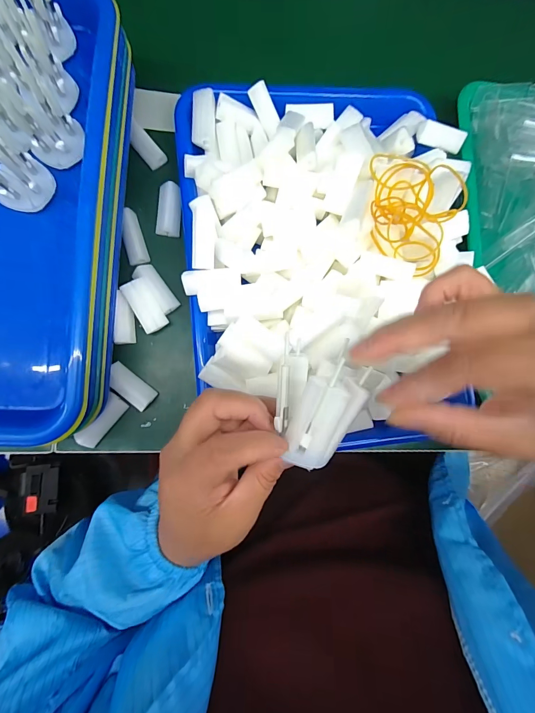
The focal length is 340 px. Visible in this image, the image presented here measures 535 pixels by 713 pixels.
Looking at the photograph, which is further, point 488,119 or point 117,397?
point 488,119

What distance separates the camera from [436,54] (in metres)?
0.656

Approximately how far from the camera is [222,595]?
0.224 m

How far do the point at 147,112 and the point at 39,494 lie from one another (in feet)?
1.787

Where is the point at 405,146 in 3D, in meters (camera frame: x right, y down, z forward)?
(0.115, -0.176, 0.281)

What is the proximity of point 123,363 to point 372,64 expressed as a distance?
83.8cm

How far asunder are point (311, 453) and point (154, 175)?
288mm

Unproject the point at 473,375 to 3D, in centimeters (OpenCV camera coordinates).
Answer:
(8.7, 0.8, 14.3)

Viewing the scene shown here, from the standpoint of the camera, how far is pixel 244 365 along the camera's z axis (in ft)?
0.848

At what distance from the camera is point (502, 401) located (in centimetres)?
14.7

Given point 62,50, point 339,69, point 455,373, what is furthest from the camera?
point 339,69

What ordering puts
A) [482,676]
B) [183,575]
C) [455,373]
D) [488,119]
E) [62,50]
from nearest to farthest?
[455,373] → [482,676] → [183,575] → [62,50] → [488,119]

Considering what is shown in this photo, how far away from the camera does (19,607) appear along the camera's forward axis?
0.264 meters

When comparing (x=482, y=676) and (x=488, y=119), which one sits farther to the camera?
(x=488, y=119)

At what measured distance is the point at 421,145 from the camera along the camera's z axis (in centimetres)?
31.8

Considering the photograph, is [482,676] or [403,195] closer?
[482,676]

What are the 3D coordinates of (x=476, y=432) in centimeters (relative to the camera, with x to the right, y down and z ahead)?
(9.6, 3.5, 15.5)

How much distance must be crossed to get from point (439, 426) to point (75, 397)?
0.702ft

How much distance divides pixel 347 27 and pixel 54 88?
0.748 meters

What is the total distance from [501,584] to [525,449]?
0.432 feet

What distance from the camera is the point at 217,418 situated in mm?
189

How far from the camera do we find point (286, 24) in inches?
28.49

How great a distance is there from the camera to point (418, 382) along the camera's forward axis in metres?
0.154
